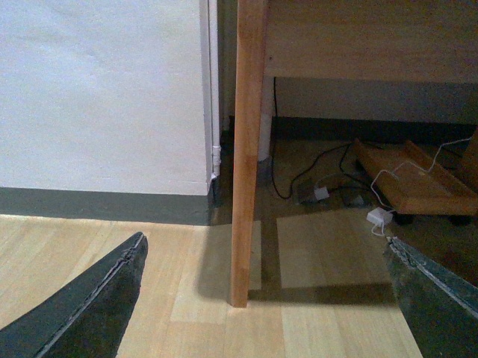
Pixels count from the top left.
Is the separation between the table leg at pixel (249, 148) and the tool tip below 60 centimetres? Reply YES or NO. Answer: YES
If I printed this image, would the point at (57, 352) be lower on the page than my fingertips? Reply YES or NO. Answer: YES
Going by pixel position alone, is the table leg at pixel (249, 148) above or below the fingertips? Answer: above
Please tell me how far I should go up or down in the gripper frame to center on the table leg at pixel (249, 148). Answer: 11.3 centimetres down
